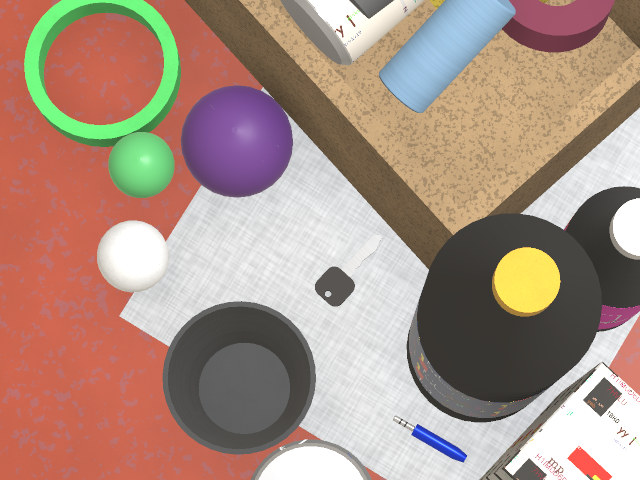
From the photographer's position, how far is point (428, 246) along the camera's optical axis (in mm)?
1209

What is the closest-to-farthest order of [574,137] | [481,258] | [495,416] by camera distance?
[481,258], [574,137], [495,416]

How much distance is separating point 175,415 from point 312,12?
9.77 inches

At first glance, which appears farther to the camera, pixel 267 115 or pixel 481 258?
pixel 267 115

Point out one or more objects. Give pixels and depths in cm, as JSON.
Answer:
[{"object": "bottle", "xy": [502, 316], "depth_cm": 98.6}]

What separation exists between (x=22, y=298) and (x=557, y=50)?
1.178 ft

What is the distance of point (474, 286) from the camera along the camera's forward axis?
39.28 inches

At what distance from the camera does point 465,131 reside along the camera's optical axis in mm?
1286

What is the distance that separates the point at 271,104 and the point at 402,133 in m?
0.093

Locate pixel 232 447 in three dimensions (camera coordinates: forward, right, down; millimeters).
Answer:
(1190, -49, 117)

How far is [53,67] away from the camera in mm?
1298

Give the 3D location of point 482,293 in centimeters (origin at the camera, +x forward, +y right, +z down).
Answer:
(99.1, 7.6, 2.5)

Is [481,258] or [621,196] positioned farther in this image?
[621,196]

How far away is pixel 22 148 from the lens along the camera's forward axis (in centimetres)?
129.0

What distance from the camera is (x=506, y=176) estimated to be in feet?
3.648

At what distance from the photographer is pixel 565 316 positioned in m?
1.001

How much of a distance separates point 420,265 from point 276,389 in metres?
0.115

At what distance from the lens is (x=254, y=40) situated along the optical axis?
3.891ft
